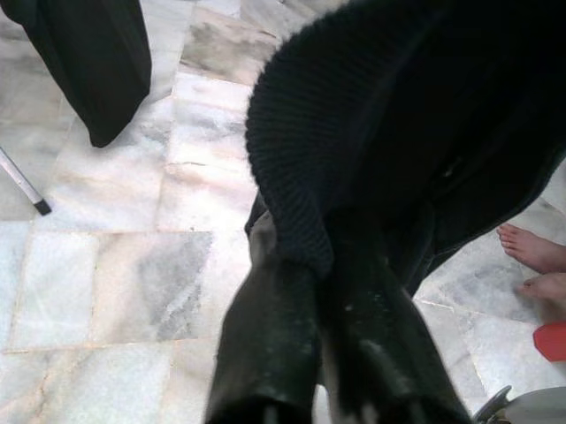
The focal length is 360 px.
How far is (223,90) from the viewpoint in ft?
3.559

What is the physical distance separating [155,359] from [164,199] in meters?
0.363

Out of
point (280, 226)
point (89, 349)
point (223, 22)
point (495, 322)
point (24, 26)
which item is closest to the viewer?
point (280, 226)

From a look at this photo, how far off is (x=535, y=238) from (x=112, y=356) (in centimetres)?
101.7

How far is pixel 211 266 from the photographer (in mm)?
801

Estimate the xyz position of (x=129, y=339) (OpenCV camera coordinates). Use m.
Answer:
(-0.311, 0.251, 0.708)

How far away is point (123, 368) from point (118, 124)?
1.931 feet

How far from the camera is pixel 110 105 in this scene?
2.852 feet

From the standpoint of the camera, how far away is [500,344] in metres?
0.801

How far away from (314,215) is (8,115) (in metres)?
1.180

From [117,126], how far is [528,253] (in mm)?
1090

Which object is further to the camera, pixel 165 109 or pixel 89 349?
pixel 165 109

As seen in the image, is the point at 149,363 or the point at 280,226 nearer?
the point at 280,226

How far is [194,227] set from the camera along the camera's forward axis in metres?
0.841

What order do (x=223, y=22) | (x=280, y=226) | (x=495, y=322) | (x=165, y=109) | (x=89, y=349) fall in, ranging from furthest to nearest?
(x=223, y=22) > (x=165, y=109) > (x=495, y=322) > (x=89, y=349) > (x=280, y=226)

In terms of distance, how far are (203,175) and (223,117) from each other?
210 millimetres

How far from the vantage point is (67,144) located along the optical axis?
91.6cm

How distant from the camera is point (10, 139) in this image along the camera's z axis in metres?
0.906

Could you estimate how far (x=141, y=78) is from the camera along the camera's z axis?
2.996 feet

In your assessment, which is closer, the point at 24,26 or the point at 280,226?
the point at 280,226

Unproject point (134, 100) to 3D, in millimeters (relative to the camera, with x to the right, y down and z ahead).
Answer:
(-394, -293, 928)

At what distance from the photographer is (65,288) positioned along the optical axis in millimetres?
736

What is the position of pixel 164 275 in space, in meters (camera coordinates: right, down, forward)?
(-0.265, 0.136, 0.777)
